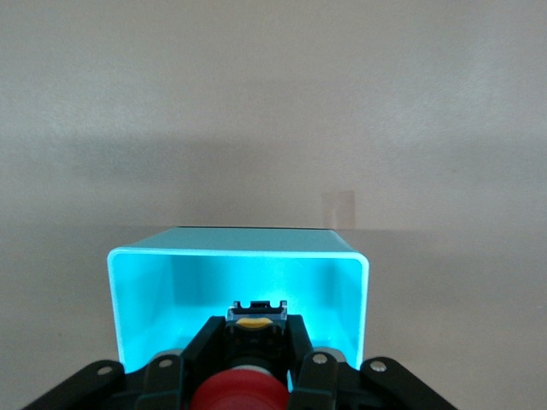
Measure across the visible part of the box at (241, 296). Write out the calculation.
Actual size ≈ 14.3 cm
Edge pixels: (112, 300), (366, 294)
Size in the image = sqrt((366 - 112)^2 + (300 - 294)^2) = 254 px
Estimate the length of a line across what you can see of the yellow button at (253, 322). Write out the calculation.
Actual size ≈ 1.6 cm
Edge pixels: (237, 323), (272, 322)
Size in the image = sqrt((272 - 237)^2 + (323 - 322)^2) = 35 px
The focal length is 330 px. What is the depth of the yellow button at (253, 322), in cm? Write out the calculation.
Distance from the camera = focal length * actual size / size in the image = 330 * 1.6 / 35 = 15.1 cm
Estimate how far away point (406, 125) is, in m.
0.233
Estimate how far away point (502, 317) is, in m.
0.262
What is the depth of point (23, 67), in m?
0.236
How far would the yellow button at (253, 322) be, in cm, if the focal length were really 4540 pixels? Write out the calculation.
Distance from the camera = focal length * actual size / size in the image = 4540 * 1.6 / 35 = 207.5 cm
